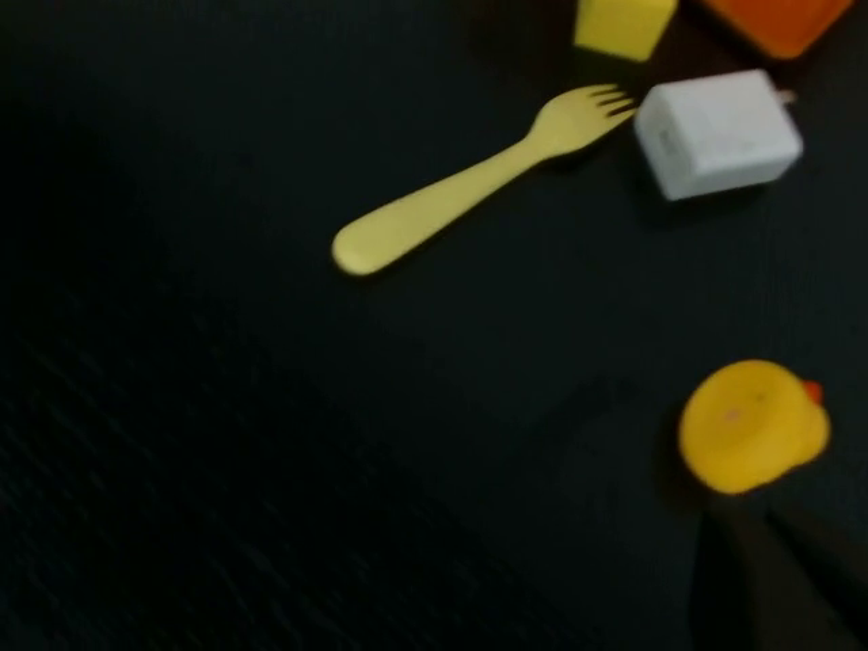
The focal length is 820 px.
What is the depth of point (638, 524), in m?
0.316
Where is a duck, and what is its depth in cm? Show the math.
Pixel: (754, 425)
Edges: (682, 459), (807, 393)
Span in the image = sqrt((807 - 682)**2 + (459 - 393)**2) = 141 px
Actual span ~ 5.1 cm
Depth = focal length * actual span / span in the image = 820 * 5.1 / 141 = 29.7 cm
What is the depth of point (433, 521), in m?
0.302
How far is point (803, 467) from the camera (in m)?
0.337
